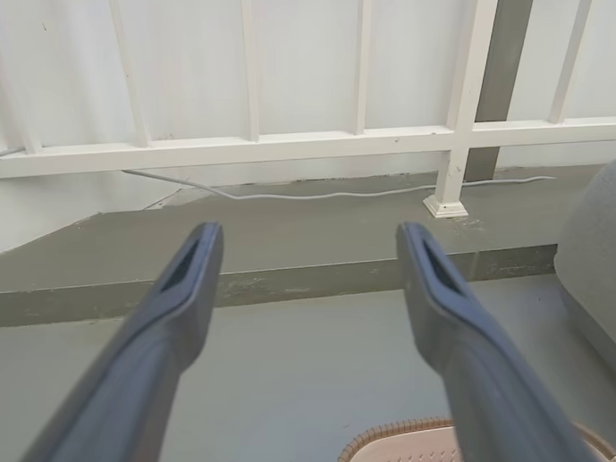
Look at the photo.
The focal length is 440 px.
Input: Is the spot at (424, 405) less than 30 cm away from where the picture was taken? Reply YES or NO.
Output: NO
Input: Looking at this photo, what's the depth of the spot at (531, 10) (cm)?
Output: Roughly 91.3 cm from the viewpoint.
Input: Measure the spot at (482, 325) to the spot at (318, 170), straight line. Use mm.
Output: I get 1004 mm.
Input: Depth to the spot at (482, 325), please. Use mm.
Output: About 76 mm from the camera.
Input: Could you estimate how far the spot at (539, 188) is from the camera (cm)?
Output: Approximately 100.9 cm.
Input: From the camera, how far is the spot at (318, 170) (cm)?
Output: 106.6 cm from the camera.
